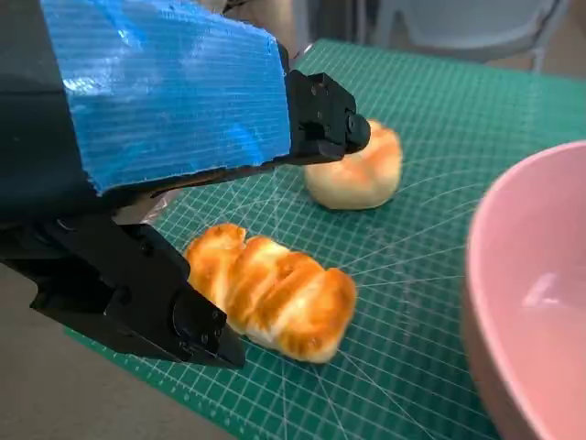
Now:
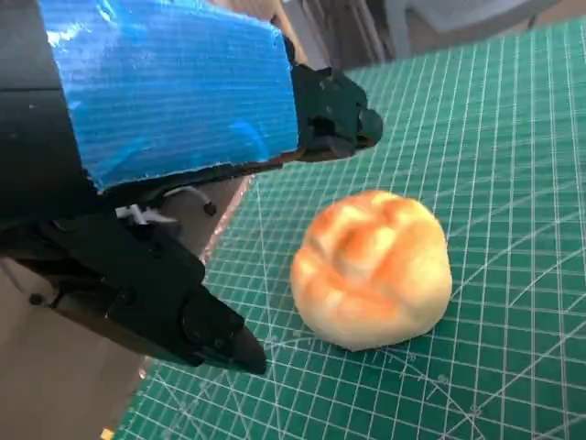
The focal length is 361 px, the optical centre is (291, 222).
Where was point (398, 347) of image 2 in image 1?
[358, 212]
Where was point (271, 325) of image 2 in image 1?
[275, 188]
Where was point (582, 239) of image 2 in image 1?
[465, 182]
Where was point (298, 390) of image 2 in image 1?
[291, 223]
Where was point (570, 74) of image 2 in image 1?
[487, 100]
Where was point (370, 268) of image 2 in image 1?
[362, 157]
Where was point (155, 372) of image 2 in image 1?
[179, 201]
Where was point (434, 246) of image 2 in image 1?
[397, 158]
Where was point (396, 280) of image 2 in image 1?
[374, 167]
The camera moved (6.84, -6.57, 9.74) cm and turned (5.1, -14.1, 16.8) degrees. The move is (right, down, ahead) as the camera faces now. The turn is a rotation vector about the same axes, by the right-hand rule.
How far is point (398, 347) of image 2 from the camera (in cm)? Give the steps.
In image 1: (358, 212)
Lens distortion: small
Corrected for the turn = (358, 212) rotated by (-5.1, 14.1, -16.8) degrees = (453, 210)
Shift in y = 210 − 347 = -137 px
Pixels from centre = 210 − 222 = -12 px
Depth = (focal length × move down − pixels from centre × move ahead) / shift = (361 × (-6.57) − (-12) × 9.74) / (-137) = (-2371.77 − (-116.88)) / (-137) = -2254.89 / (-137) = 16.5 cm
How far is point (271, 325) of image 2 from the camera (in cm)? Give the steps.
In image 1: (275, 188)
Lens distortion: small
Corrected for the turn = (275, 188) rotated by (-5.1, 14.1, -16.8) degrees = (359, 213)
Shift in y = 213 − 325 = -112 px
Pixels from centre = 213 − 222 = -9 px
Depth = (focal length × move down − pixels from centre × move ahead) / shift = (361 × (-6.57) − (-9) × 9.74) / (-112) = (-2371.77 − (-87.66)) / (-112) = -2284.11 / (-112) = 20.4 cm
